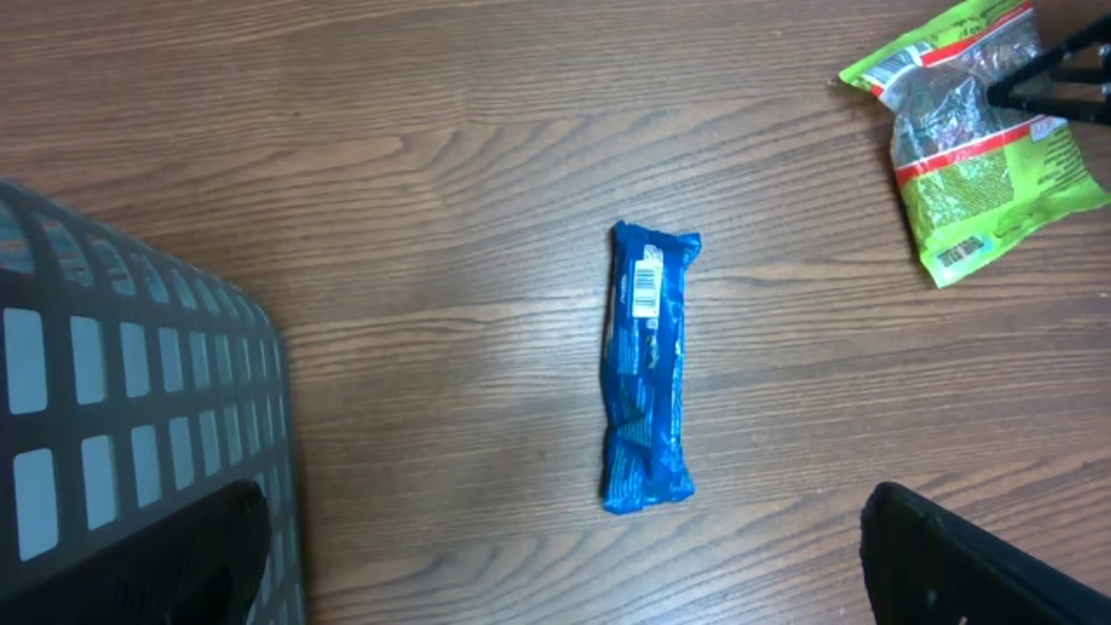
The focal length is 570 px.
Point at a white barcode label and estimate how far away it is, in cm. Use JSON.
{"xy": [646, 268], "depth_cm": 36.9}
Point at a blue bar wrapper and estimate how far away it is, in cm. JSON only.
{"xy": [646, 478], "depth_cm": 36.7}
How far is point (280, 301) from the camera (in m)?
0.38
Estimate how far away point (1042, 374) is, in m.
0.41
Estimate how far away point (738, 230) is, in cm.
40.2
